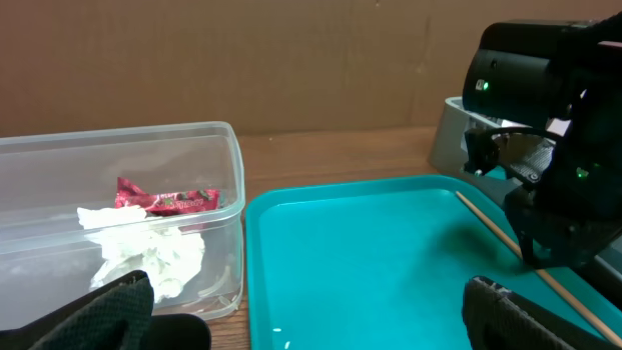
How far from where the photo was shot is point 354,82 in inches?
23.39

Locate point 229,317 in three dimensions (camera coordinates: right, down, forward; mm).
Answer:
(-69, 121, 275)

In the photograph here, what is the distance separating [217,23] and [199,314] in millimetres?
436

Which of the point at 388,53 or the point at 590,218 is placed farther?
the point at 388,53

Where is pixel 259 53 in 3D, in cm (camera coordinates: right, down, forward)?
(-8.6, -20.4, 54.4)

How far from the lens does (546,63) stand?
21.5cm

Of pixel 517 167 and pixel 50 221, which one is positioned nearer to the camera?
pixel 517 167

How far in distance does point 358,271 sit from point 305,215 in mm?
103

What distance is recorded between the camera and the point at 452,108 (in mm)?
476

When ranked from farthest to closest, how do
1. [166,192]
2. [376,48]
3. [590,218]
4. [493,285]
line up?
[376,48], [166,192], [590,218], [493,285]

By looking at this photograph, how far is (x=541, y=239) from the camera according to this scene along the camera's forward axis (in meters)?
0.26

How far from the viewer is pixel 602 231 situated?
0.23 metres

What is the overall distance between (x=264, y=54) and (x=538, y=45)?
1.371 feet

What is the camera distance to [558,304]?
0.953 ft

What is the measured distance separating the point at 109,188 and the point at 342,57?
0.41 metres

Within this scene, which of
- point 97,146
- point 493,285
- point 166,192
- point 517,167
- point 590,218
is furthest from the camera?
point 166,192

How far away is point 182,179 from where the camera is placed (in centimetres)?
39.2

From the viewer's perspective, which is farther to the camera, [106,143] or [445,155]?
[445,155]

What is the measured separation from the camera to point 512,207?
0.871ft

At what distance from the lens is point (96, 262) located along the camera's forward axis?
8.72 inches

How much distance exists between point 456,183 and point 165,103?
1.592 ft

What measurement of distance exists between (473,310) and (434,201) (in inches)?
13.95

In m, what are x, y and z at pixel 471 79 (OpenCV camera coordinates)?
(0.125, -0.074, 0.252)
